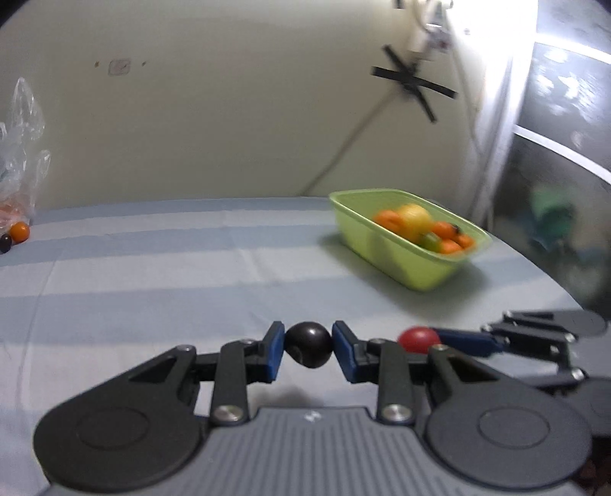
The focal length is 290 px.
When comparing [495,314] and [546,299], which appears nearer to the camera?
[495,314]

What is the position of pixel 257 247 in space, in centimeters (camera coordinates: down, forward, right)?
(-1.7, 30.7, -6.0)

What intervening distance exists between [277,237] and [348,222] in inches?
3.33

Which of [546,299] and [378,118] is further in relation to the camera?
[378,118]

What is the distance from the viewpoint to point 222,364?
86mm

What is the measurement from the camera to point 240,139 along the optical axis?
403 millimetres

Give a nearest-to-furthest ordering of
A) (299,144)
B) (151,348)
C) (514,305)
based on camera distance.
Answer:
(151,348), (514,305), (299,144)

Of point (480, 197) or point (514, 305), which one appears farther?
point (480, 197)

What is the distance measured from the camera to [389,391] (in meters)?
0.07

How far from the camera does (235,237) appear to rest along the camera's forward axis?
12.52 inches

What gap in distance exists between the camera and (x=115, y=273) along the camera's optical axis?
224 millimetres

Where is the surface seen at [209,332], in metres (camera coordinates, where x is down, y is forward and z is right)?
(0.051, 0.194, -0.075)

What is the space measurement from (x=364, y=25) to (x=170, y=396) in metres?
0.54

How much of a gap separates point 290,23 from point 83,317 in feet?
1.50

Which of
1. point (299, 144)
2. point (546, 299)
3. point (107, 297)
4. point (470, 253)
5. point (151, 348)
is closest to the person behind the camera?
point (151, 348)

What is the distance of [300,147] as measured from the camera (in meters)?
0.45

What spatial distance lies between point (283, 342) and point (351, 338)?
35 millimetres

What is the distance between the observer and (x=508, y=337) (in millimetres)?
150

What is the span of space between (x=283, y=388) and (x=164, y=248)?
0.20 meters

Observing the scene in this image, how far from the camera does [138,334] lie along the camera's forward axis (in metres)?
0.17

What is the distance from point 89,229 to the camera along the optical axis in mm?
280

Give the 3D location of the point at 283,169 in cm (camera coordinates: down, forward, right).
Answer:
(-15.7, 46.2, -4.9)

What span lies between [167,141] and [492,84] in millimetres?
707
